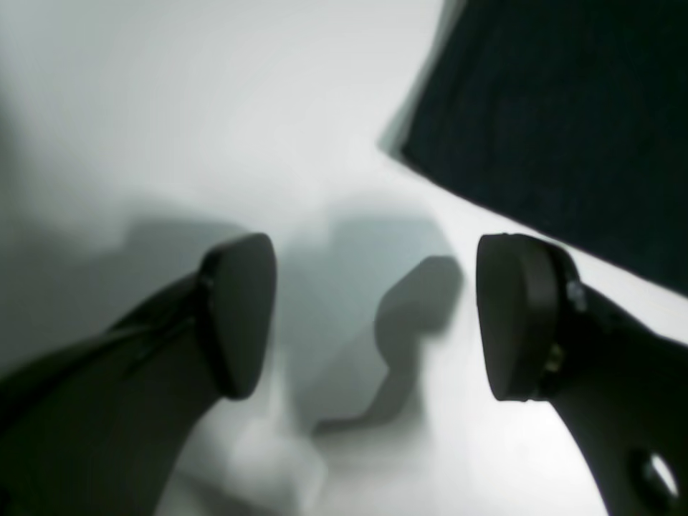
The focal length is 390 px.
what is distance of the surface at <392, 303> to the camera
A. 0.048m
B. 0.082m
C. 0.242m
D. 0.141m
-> D
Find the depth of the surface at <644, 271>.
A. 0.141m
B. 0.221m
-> A
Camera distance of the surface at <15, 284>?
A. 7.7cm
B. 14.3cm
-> B
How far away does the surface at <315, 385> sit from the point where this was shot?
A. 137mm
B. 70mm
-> A
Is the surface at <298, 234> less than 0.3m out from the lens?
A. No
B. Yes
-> B
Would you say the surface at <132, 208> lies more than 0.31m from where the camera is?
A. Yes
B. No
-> B
